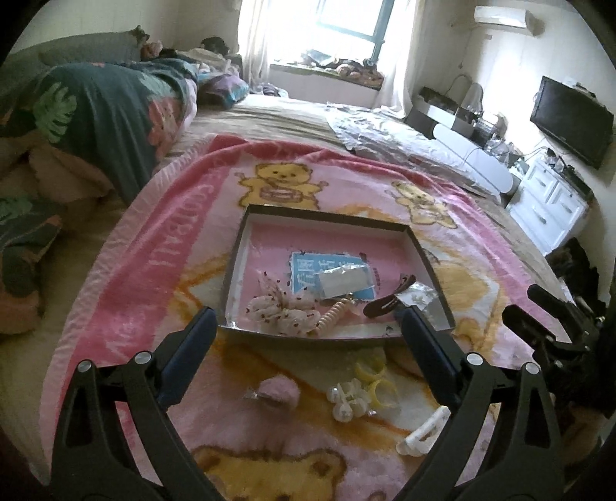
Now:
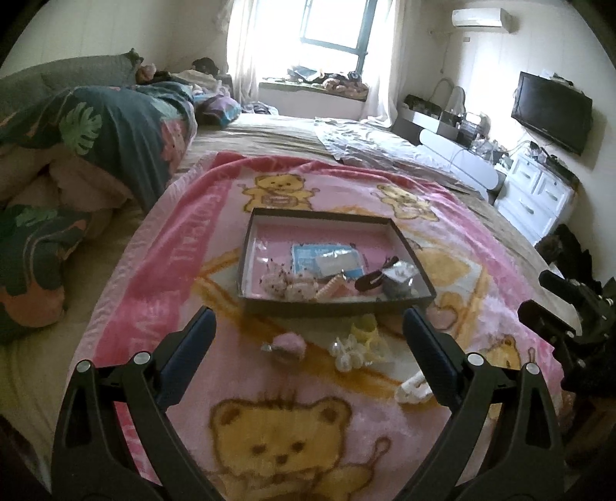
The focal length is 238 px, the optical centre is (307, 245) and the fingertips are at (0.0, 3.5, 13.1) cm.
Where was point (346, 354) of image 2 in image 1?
[346, 403]
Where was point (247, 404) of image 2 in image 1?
[227, 453]
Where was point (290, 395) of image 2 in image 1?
[277, 446]
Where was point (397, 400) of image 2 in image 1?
[398, 452]
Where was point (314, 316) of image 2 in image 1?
[313, 349]
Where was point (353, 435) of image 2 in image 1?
[345, 490]
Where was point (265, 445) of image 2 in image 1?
[246, 496]
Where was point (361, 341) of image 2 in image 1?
[366, 385]
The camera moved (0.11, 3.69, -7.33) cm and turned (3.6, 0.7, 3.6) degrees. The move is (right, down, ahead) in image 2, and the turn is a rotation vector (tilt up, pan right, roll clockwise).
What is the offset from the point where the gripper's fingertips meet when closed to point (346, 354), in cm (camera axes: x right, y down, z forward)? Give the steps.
Same point in image 1: (346, 403)
Lens distortion: too large to triangulate
Estimated depth ≈ 25.6 cm
Right of the camera ≈ 4.5 cm
Down from the camera ≈ 12.8 cm
Offset = (right, down, depth) - fingertips = (4.5, 12.8, 25.6) - (0.0, 3.5, 13.1) = (4.5, 9.3, 12.5) cm
Would closing now pinch that exact spot? no
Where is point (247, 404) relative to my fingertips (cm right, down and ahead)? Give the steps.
Same point in image 1: (227, 453)
Lens distortion: too large to triangulate
Estimated depth ≈ 20.9 cm
Right of the camera ≈ -6.5 cm
Down from the camera ≈ 17.2 cm
Offset = (right, down, depth) - fingertips = (-6.5, 17.2, 20.9) - (0.0, 3.5, 13.1) = (-6.5, 13.7, 7.8) cm
Would closing now pinch that exact spot? no
